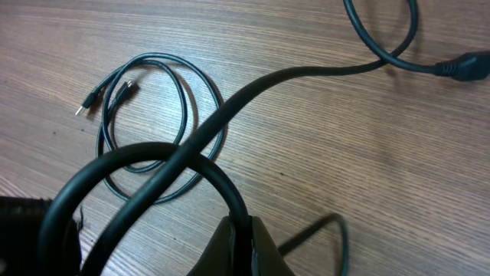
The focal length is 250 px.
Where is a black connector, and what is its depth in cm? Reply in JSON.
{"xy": [468, 68], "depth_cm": 18.0}
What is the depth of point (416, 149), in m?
0.201
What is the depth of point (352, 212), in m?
0.206
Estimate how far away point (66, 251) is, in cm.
6.3
